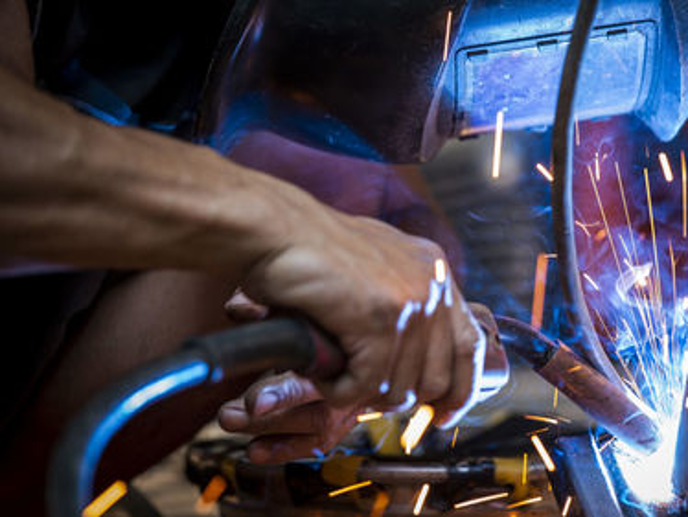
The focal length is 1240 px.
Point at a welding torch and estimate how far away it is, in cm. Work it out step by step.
Position in the image: (584, 385)
Endpoints: (495, 317), (659, 444)
Span in pixels = sqrt((659 - 495)**2 + (444 - 317)**2) = 207 px
True span ~ 8.5 cm
Depth = focal length * true span / span in pixels = 1240 * 8.5 / 207 = 50.9 cm
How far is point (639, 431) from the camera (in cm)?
51.8
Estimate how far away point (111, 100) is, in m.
0.627
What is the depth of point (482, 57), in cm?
57.7
